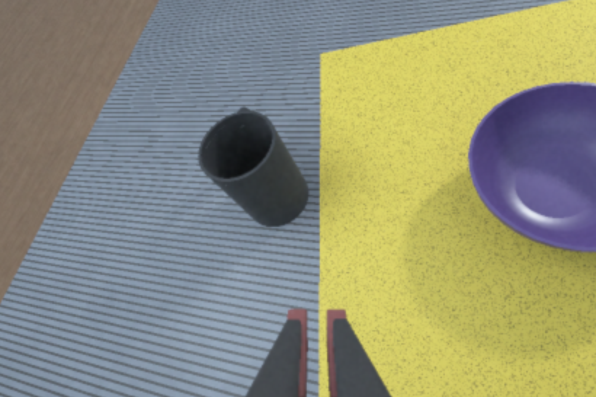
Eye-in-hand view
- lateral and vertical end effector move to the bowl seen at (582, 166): Right by 257 millimetres and up by 29 millimetres.
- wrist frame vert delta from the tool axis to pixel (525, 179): Up by 15 millimetres.
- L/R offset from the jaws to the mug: Left by 81 millimetres.
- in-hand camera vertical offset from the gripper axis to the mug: Up by 37 millimetres.
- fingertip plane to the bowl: 215 millimetres.
